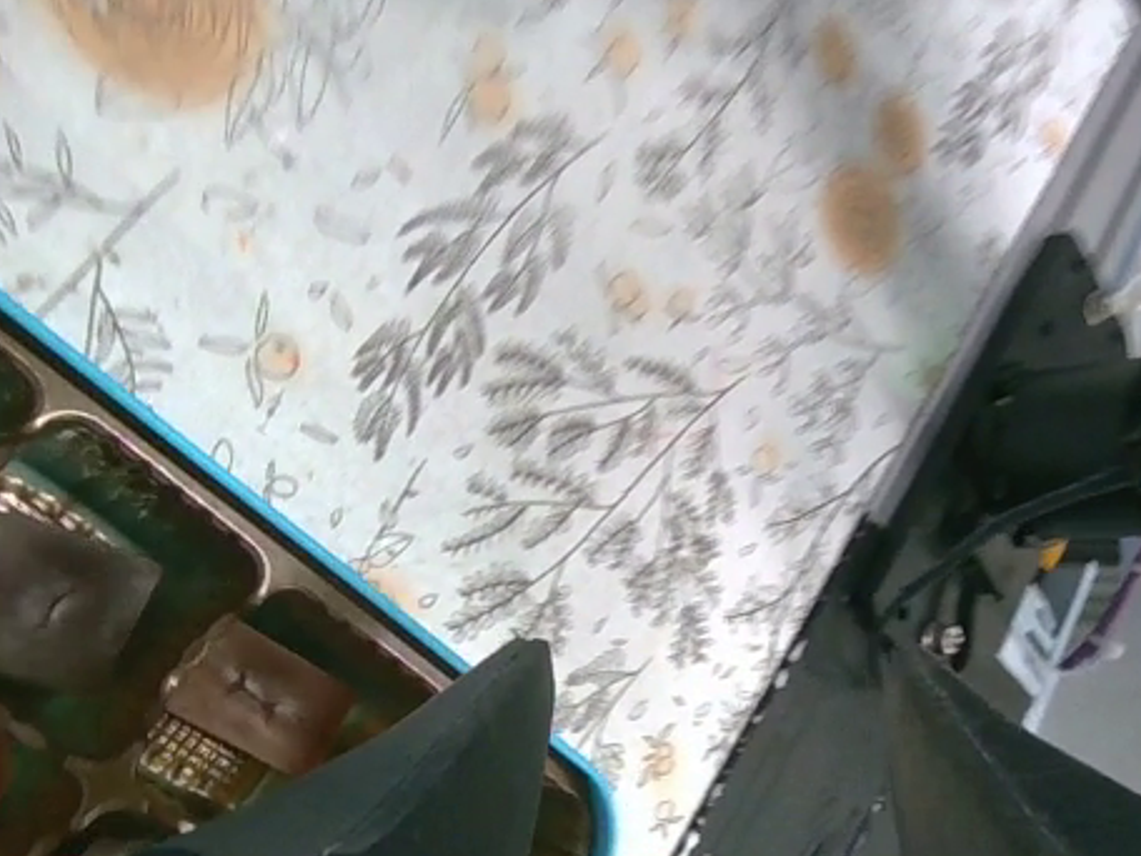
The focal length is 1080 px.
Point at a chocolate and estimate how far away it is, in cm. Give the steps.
Position in the image: (53, 589)
Edge pixels: (23, 678), (74, 535)
Size in the image = sqrt((74 - 23)**2 + (678 - 535)**2) = 152 px
Physical size ~ 2.6 cm
Depth = focal length * physical size / size in the image = 1080 * 2.6 / 152 = 18.5 cm
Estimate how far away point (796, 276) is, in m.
0.346
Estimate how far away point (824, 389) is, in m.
0.353
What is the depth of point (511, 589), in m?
0.273
